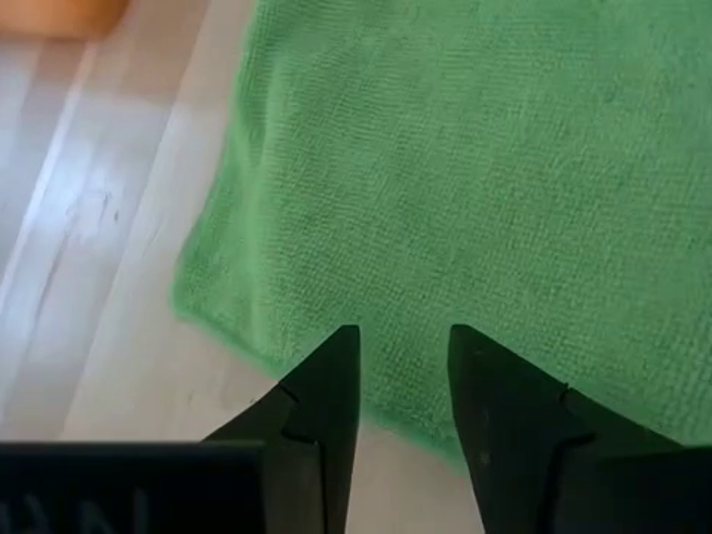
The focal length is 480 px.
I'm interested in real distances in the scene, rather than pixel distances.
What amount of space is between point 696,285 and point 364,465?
101 millimetres

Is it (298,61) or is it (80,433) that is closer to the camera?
(298,61)

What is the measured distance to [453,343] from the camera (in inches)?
3.99

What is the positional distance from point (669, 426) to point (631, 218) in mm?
51

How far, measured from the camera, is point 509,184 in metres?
0.138

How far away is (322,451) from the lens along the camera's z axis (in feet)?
0.197

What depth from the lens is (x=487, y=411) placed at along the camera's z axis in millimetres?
79

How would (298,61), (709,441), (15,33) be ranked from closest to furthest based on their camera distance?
(709,441) → (298,61) → (15,33)

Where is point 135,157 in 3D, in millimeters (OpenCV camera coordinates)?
(-105, -52, 229)

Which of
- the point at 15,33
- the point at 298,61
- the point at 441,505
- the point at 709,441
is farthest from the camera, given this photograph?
the point at 15,33

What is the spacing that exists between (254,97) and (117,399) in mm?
137

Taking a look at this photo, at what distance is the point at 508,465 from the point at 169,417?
0.149m

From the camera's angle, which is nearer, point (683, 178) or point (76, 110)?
point (683, 178)

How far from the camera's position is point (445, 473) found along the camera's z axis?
13.2cm

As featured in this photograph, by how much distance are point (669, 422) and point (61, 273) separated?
0.839ft

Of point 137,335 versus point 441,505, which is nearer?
point 441,505

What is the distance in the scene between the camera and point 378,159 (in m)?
0.159

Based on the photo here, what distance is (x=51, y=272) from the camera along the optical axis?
242 mm

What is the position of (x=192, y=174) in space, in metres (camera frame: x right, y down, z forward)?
(-0.071, -0.040, 0.207)

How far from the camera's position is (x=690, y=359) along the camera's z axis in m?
0.111

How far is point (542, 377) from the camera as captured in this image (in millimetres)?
77

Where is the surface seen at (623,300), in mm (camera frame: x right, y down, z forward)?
(67, 8, 120)
